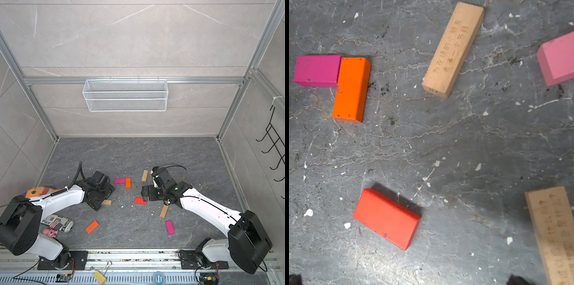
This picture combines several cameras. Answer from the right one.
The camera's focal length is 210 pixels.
depth of the red block at (x=387, y=218) (inches): 7.7
gripper opening for the red block at (x=387, y=218) (inches): 1.3
the orange block at (x=351, y=89) distance from viewpoint (inches): 8.5
the red block at (x=387, y=218) estimated length (inches): 2.4
depth of the magenta block at (x=317, y=70) (inches): 9.1
